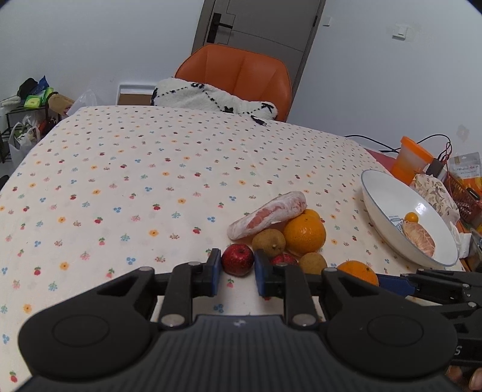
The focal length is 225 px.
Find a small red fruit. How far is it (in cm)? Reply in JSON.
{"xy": [237, 259], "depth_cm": 15.3}
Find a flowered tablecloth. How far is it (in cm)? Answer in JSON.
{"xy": [121, 181], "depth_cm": 21.4}
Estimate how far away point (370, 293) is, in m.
0.072
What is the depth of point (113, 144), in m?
0.265
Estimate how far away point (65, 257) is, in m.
0.130
